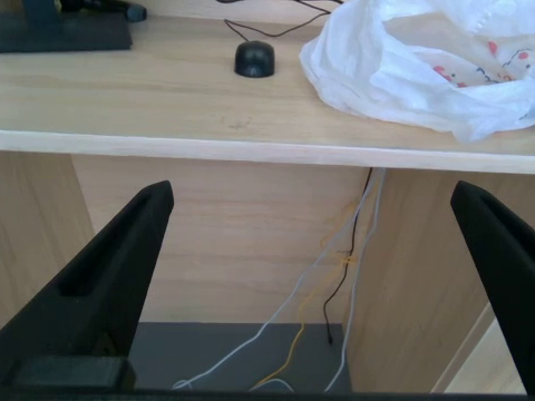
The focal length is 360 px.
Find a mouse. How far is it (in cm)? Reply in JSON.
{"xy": [252, 57], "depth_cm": 42.8}
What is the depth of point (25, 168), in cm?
65.8
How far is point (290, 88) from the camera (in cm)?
41.1
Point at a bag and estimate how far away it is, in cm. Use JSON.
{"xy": [483, 72], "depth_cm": 44.5}
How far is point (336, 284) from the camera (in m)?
1.061
